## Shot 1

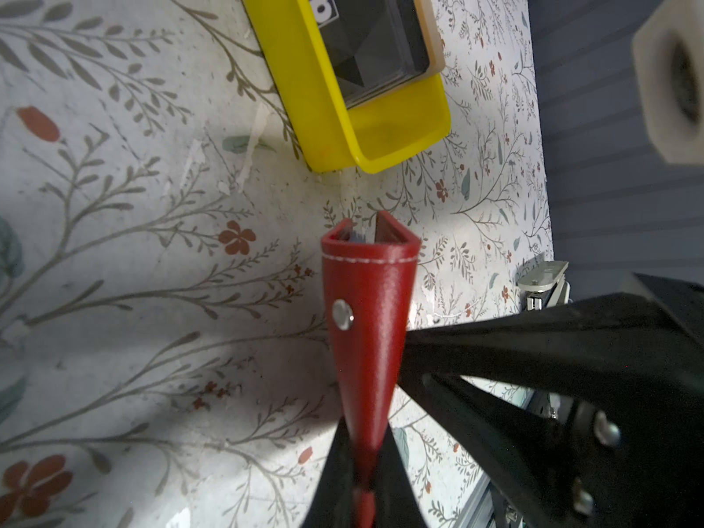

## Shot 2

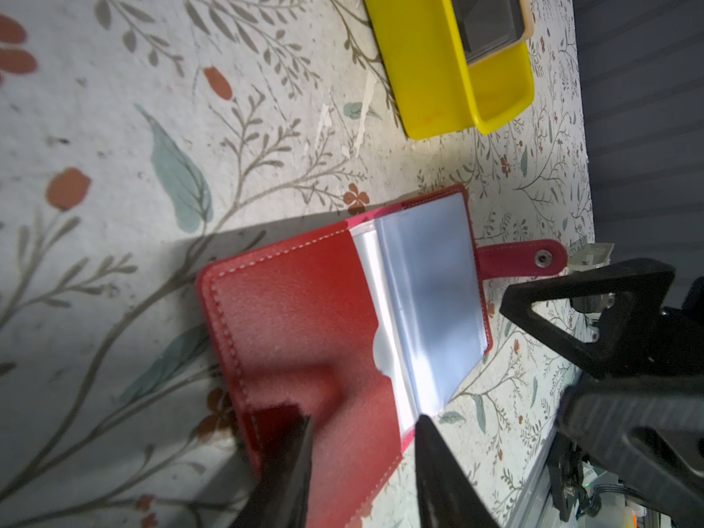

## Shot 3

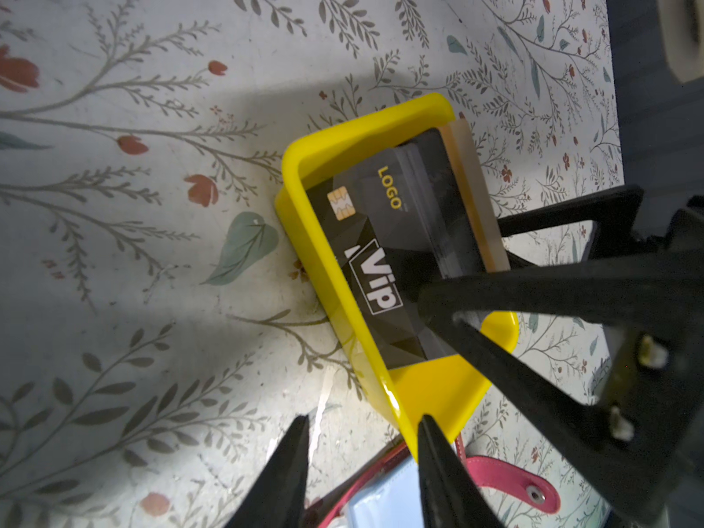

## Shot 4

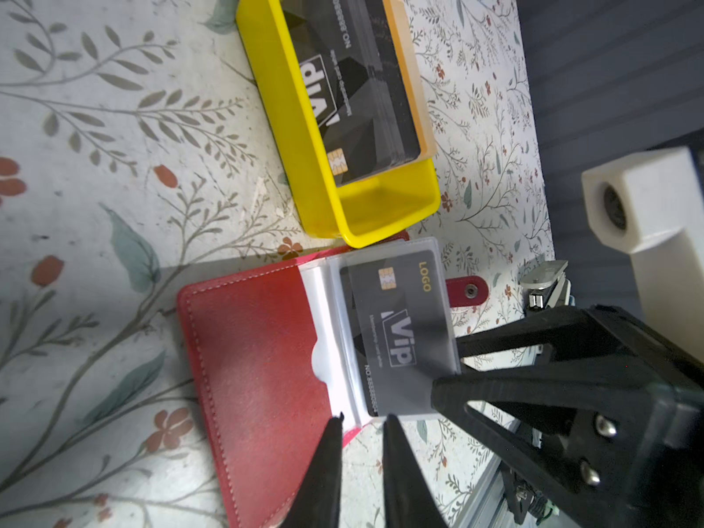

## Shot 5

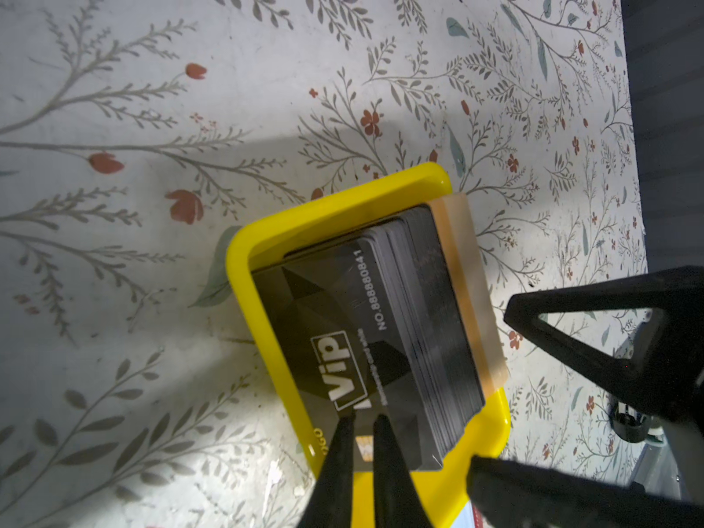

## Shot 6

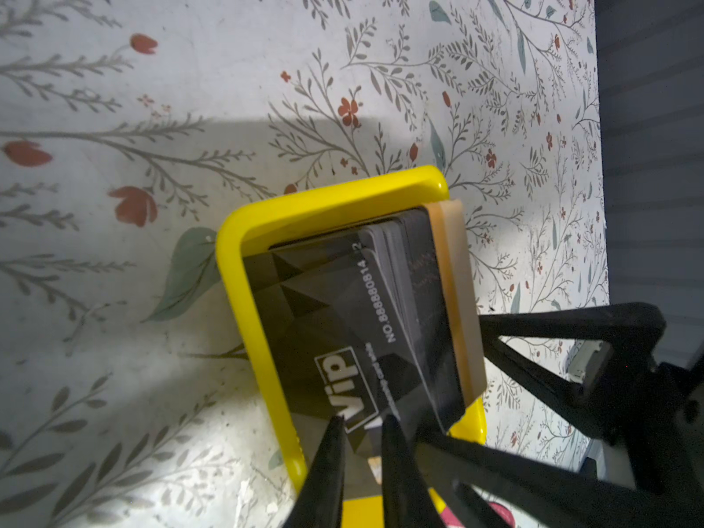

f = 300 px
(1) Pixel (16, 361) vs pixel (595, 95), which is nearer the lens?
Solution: pixel (16, 361)
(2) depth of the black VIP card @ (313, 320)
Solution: 94 millimeters
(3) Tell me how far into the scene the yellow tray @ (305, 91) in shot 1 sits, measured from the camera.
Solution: 125 millimeters
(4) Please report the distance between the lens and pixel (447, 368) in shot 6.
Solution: 116 millimeters
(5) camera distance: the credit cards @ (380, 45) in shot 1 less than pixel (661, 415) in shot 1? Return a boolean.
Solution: false
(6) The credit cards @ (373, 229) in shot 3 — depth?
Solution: 119 millimeters
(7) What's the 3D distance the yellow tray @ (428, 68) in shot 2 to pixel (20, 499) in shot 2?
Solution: 173 millimeters
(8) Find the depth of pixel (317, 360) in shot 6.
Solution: 94 millimeters
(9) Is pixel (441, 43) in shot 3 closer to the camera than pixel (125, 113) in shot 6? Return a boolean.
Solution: false
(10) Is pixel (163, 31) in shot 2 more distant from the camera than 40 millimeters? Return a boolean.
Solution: true
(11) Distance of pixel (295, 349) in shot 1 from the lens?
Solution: 142 millimeters
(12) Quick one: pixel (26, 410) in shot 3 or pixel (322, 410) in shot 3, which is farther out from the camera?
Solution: pixel (322, 410) in shot 3
